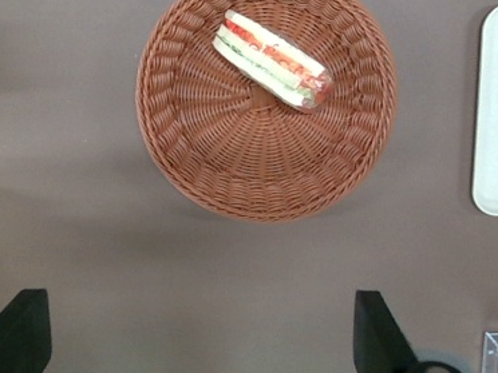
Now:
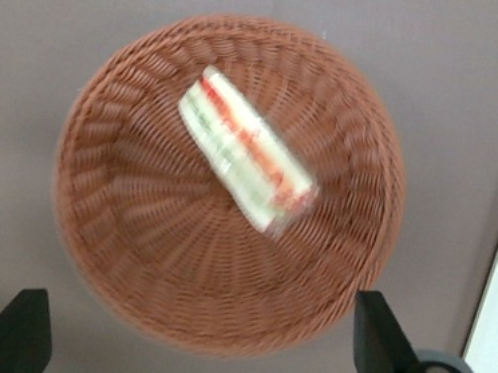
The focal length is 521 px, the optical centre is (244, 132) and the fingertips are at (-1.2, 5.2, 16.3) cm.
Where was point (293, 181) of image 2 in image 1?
[311, 69]
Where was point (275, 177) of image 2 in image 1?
[298, 69]
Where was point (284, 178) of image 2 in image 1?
[304, 69]
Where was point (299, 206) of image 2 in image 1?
[320, 85]
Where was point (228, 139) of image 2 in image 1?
[257, 55]
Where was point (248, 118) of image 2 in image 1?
[267, 36]
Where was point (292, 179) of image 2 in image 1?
[310, 68]
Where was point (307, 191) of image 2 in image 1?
[323, 73]
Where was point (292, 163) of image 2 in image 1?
[307, 58]
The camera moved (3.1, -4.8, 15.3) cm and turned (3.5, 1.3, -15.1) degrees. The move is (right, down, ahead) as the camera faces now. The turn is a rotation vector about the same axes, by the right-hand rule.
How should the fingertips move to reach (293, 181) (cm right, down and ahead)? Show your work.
Match in image 1: (311, 69)
Lens distortion: small
Corrected for the turn = (311, 69) rotated by (-3.5, -1.3, 15.1) degrees = (309, 119)
Disparity in y = 119 - 181 = -62 px
Pixels from centre = 119 - 132 = -13 px
Depth = (focal length × move down - pixels from centre × move ahead) / disparity = (521 × (-4.8) - (-13) × 15.3) / (-62) = (-2500.8 - (-198.9)) / (-62) = -2301.9 / (-62) = 37.1 cm
Right of the camera = (x - centre x) × depth / focal length = (293 - 244) × 37.1 / 521 = 3.5 cm
Down from the camera = (y - centre y) × depth / focal length = (181 - 132) × 37.1 / 521 = 3.5 cm
From the fingertips = (right, down, depth) - fingertips = (3.5, 3.5, 37.1) - (-1.2, 5.2, 16.3) = (4.7, -1.7, 20.8) cm
If I closed now, would that point be between the fingertips? no
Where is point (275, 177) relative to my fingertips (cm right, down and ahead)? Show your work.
Match in image 1: (298, 69)
Lens distortion: small
Corrected for the turn = (298, 69) rotated by (-3.5, -1.3, 15.1) degrees = (296, 115)
Disparity in y = 115 - 177 = -62 px
Pixels from centre = 115 - 132 = -17 px
Depth = (focal length × move down - pixels from centre × move ahead) / disparity = (521 × (-4.8) - (-17) × 15.3) / (-62) = (-2500.8 - (-260.1)) / (-62) = -2240.7 / (-62) = 36.1 cm
Right of the camera = (x - centre x) × depth / focal length = (275 - 244) × 36.1 / 521 = 2.1 cm
Down from the camera = (y - centre y) × depth / focal length = (177 - 132) × 36.1 / 521 = 3.1 cm
From the fingertips = (right, down, depth) - fingertips = (2.1, 3.1, 36.1) - (-1.2, 5.2, 16.3) = (3.3, -2.1, 19.8) cm
If I closed now, would that point be between the fingertips? no
